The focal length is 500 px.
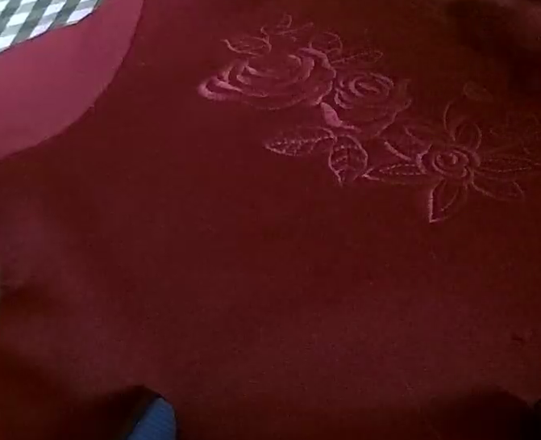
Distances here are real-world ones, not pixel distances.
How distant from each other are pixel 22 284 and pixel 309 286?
0.085 m

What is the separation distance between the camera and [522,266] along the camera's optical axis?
12.3 centimetres

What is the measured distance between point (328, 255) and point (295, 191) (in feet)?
0.089

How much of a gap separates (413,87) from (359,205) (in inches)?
2.83

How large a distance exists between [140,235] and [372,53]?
12.9 cm

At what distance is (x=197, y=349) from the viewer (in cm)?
11.5

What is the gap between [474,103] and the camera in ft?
0.579

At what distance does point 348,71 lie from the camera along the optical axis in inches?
7.65

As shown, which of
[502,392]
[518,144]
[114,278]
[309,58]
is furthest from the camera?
[309,58]

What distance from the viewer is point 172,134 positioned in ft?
0.571

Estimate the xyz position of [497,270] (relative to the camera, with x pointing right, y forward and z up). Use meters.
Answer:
(0.061, 0.123, -0.013)

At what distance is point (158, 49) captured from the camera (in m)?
0.216

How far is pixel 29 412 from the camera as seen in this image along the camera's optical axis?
4.19 inches

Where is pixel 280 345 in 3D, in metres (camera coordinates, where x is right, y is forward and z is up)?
(0.002, 0.114, -0.030)

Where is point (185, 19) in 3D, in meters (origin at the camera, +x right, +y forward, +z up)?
(-0.045, 0.231, 0.100)

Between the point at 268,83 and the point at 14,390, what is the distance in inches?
5.61

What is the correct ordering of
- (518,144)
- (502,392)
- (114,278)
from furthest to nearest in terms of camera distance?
(518,144), (114,278), (502,392)

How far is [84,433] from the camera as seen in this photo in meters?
0.103

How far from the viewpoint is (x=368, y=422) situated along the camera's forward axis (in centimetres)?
10.0

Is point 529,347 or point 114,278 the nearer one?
point 529,347

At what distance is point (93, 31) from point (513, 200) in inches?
8.48

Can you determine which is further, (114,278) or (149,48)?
(149,48)

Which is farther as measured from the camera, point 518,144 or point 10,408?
point 518,144
